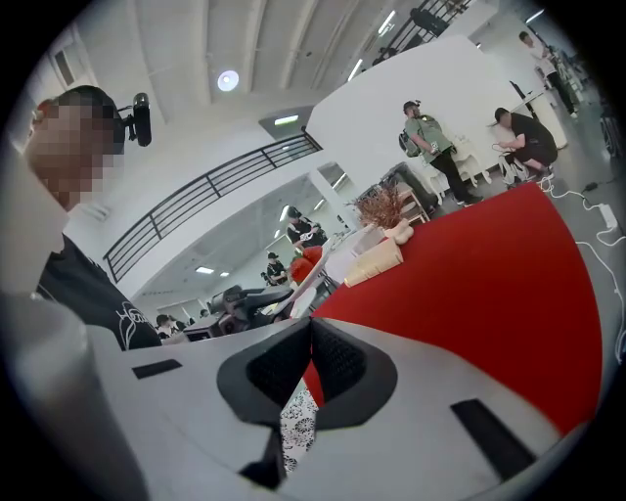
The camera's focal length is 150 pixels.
From where the picture was taken, the point at <282, 299> is about 0.23 m away.
Of the point at <257, 246> and the point at <201, 221>, the camera is farther from the point at <257, 246>.
distance from the point at <318, 126> to the point at <344, 117> is roughly 0.92 m
The point at <344, 117> is at a depth of 2.63 m.
From the lens, the point at <318, 126> is about 3.29 m away.
